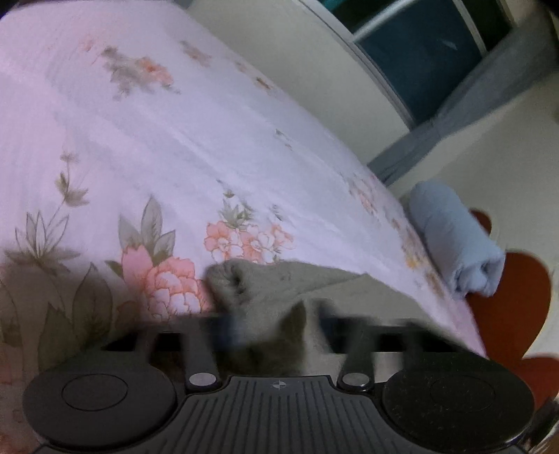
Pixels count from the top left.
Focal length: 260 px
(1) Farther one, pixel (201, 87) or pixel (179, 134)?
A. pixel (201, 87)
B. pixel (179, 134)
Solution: A
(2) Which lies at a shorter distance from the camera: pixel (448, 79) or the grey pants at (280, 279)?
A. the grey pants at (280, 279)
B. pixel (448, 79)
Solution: A
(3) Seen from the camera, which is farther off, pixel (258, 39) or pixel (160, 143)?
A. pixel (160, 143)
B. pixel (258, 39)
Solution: B
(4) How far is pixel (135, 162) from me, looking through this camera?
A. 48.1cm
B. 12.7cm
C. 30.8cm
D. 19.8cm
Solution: B
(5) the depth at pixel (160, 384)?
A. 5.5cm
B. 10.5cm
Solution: A
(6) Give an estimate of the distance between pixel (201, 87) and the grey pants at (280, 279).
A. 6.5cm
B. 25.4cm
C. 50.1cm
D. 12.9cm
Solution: B
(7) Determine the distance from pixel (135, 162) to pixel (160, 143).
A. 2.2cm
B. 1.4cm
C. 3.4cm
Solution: C
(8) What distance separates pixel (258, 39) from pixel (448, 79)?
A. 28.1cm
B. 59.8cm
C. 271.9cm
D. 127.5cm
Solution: D
